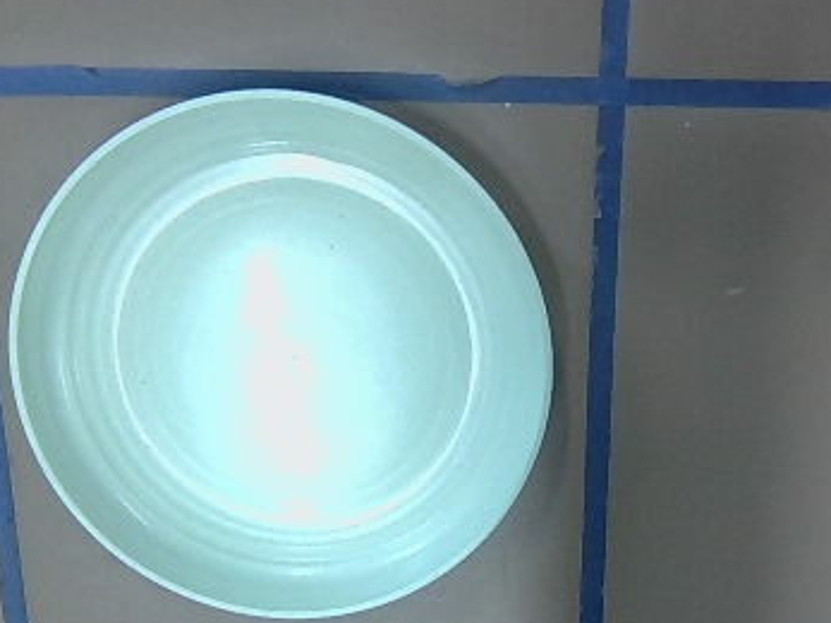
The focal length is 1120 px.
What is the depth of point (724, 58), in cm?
40.6
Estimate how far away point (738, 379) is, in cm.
44.1
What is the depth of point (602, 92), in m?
0.408
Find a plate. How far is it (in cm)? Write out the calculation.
Location: (286, 358)
Edge pixels: (10, 354), (549, 354)
Apparent size = 549 - 10 = 539 px
Actual size ~ 19.5 cm
Distance = focal length * actual size / apparent size = 1120 * 19.5 / 539 = 40.5 cm
